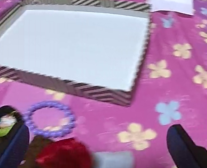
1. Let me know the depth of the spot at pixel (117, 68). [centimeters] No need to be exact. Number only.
32
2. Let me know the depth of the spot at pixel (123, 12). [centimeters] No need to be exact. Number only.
40
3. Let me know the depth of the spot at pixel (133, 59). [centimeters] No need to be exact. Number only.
33
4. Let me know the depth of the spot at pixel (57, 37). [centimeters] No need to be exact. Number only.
38
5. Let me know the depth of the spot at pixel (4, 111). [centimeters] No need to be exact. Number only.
26
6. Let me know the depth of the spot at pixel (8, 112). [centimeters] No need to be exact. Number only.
26
